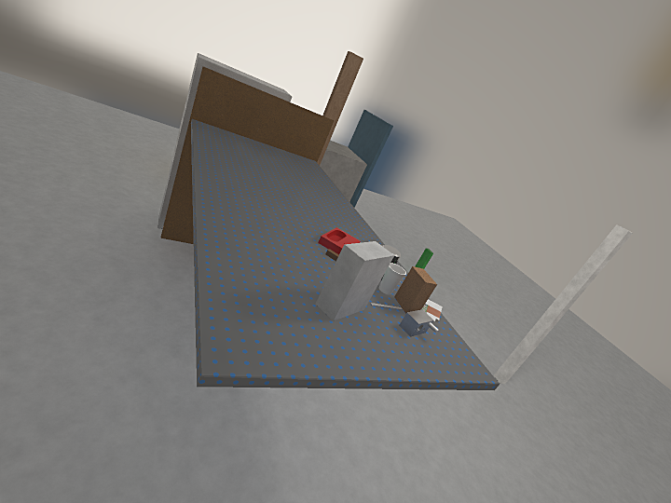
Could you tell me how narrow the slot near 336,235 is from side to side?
Roughly 5.2 cm
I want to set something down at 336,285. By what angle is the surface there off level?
Roughly 90°
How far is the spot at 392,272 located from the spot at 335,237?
Roughly 34.9 cm
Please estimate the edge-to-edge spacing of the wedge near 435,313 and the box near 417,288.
Roughly 2.1 cm
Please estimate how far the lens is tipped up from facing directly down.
Roughly 67°
